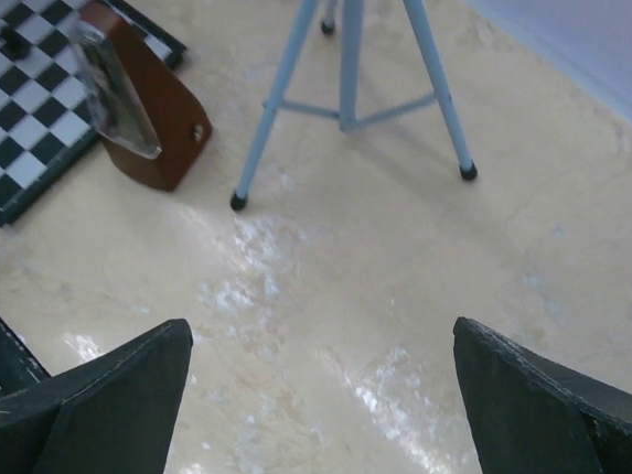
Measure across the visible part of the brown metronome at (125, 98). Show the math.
Physical size ≈ 18.3 cm
Edges: (72, 38), (188, 168)
Size in pixels = sqrt((188 - 72)^2 + (168 - 38)^2) = 174 px
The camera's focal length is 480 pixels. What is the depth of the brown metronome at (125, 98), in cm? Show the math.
Depth = focal length * physical size / size in pixels = 480 * 18.3 / 174 = 50.5 cm
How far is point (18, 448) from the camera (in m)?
0.07
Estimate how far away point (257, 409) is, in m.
0.52
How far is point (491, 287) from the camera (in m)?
0.55
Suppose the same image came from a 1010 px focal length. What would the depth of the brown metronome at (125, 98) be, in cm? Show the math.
Depth = focal length * physical size / size in pixels = 1010 * 18.3 / 174 = 106.2 cm
